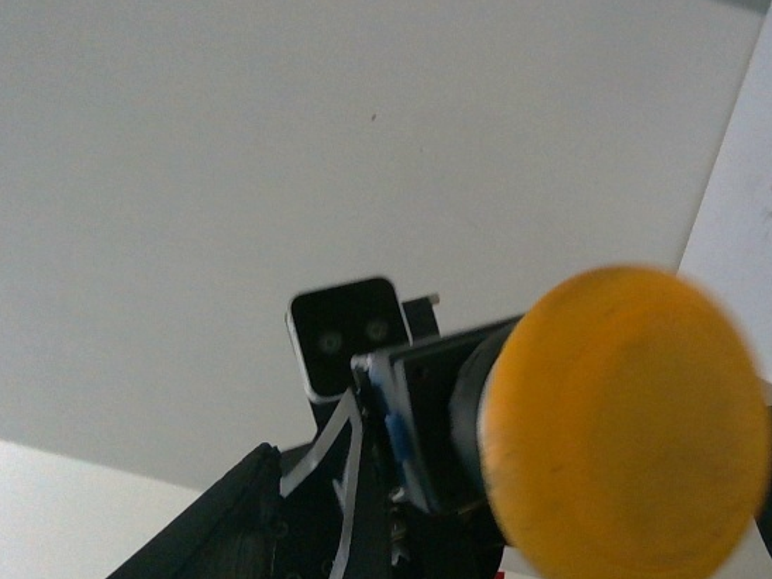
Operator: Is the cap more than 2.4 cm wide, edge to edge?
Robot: yes
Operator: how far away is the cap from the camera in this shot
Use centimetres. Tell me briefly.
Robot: The depth of the cap is 6.4 cm.
